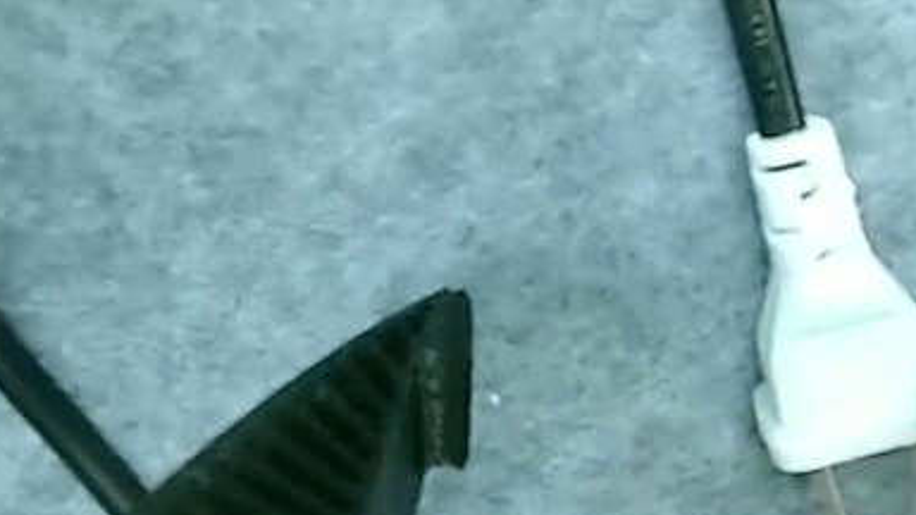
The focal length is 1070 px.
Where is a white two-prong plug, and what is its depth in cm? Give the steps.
Position in the image: (857, 375)
Endpoints: (796, 131), (873, 453)
Size in the image = √((873 − 796)² + (453 − 131)²) = 331 px
Real size ≈ 3.9 cm
Distance = focal length × real size ÷ size in the image = 1070 × 3.9 ÷ 331 = 12.6 cm
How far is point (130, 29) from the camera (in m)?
0.121
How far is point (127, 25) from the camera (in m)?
0.120
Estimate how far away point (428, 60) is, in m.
0.121
